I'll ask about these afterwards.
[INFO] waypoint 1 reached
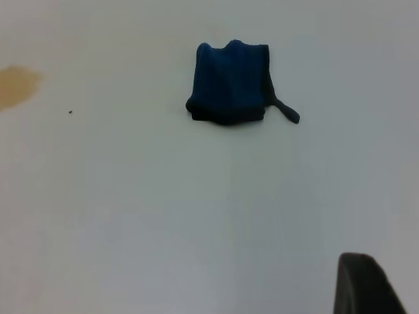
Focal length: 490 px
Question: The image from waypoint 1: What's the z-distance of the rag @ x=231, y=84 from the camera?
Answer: 23.3 inches

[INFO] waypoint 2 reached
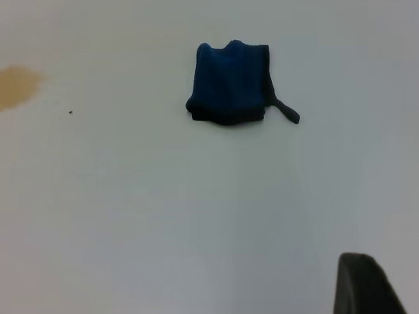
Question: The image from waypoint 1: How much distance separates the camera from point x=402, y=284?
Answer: 18.6 inches

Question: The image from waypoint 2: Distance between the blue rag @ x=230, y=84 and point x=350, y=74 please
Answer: 6.1 inches

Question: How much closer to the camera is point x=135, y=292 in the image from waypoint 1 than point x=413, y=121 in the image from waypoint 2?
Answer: 4.2 inches

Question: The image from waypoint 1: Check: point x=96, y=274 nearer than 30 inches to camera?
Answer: Yep

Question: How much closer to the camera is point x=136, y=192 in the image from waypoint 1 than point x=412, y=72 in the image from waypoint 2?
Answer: 3.5 inches

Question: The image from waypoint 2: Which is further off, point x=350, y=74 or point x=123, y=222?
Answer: Point x=350, y=74

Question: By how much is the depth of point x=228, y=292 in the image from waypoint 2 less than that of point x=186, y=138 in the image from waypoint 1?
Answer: 3.7 inches

